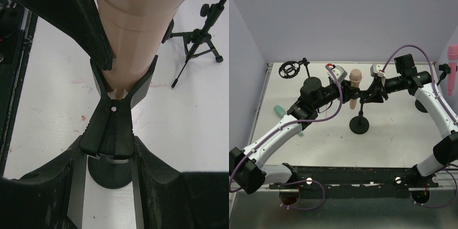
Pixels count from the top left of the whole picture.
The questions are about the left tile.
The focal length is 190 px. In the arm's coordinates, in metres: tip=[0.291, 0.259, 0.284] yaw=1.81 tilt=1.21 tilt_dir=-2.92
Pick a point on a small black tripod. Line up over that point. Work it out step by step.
Small black tripod: at (199, 40)
Where the gripper would land: (110, 140)
Error right in the picture ~ 0.195 m
Error up in the picture ~ 0.256 m
Picture right, in the arm's axes = (cos(yaw), sin(yaw)) = (cos(1.81), sin(1.81)) = (-0.237, 0.972)
Picture up, in the arm's axes = (-sin(yaw), cos(yaw)) = (-0.972, -0.237)
Move = error right * picture right + error up * picture up = 0.195 * (-0.237, 0.972) + 0.256 * (-0.972, -0.237) = (-0.295, 0.129) m
Goal = tip + move = (0.291, 0.259) + (-0.295, 0.129) = (-0.004, 0.388) m
Distance to move = sqrt((-0.295)**2 + 0.129**2) = 0.322 m
Lined up before moving (within 0.02 m)? 0.322 >= 0.02, so no
